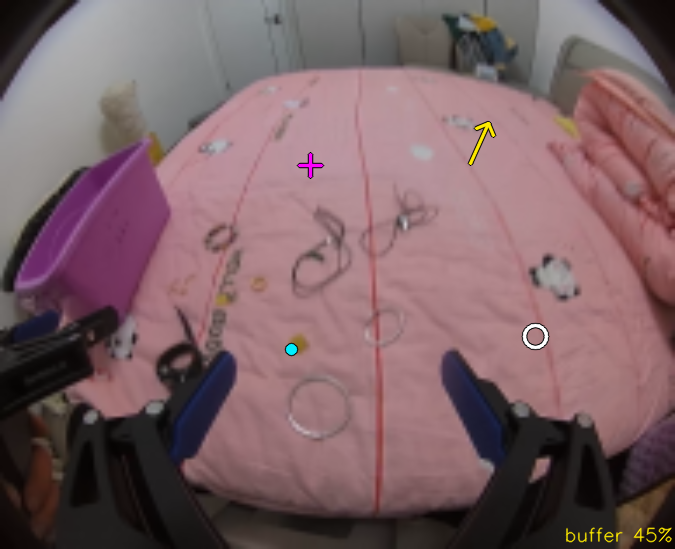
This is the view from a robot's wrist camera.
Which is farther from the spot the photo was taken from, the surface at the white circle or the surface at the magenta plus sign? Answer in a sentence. Looking at the surface at the white circle and the surface at the magenta plus sign, the one further back is the surface at the magenta plus sign.
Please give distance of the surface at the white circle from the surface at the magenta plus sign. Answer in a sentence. The straight-line distance between the surface at the white circle and the surface at the magenta plus sign is 52.8 cm.
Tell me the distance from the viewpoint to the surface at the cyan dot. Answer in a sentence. The camera sees the surface at the cyan dot at a depth of 30.6 cm.
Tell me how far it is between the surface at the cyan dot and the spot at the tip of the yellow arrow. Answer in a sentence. A string stretched from the surface at the cyan dot to the spot at the tip of the yellow arrow would measure 91.4 cm.
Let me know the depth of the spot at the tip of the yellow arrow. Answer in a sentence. From the viewpoint of this photo, the spot at the tip of the yellow arrow is 64.0 cm away.
